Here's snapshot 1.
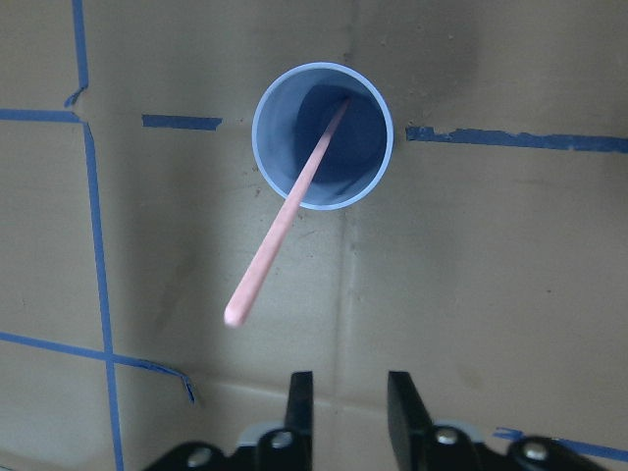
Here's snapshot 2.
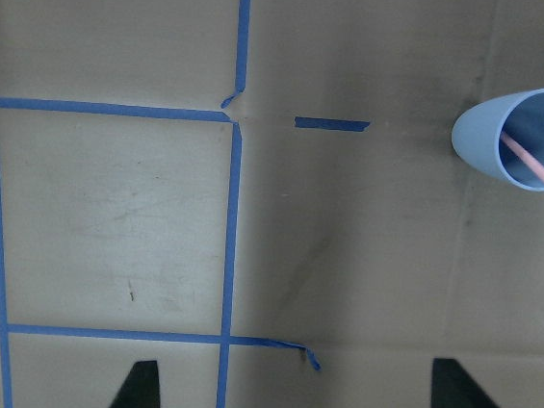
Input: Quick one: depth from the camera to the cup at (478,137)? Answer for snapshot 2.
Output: The image puts the cup at (478,137) at a depth of 0.376 meters.
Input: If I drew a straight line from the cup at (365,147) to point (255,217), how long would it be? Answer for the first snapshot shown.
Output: The distance from the cup at (365,147) to point (255,217) is 0.110 meters.
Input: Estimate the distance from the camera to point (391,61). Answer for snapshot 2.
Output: The distance between the lens and point (391,61) is 0.430 meters.
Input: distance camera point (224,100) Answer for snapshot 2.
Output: The distance from the camera to point (224,100) comes out to 0.431 meters.
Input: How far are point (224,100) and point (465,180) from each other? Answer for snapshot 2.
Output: The segment joining point (224,100) and point (465,180) has a length of 0.256 meters.
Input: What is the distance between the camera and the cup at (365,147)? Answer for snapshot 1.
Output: The distance between the lens and the cup at (365,147) is 0.344 meters.
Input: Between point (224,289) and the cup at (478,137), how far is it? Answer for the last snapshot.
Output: The estimated distance from point (224,289) to the cup at (478,137) is 0.284 meters.
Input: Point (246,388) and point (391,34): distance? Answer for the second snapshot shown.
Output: The distance of point (246,388) from point (391,34) is about 0.402 meters.
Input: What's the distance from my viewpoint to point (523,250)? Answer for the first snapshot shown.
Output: Point (523,250) lies at roughly 0.336 meters from the camera.
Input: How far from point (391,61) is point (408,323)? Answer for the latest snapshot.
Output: Going straight from point (408,323) to point (391,61) covers 0.277 meters.
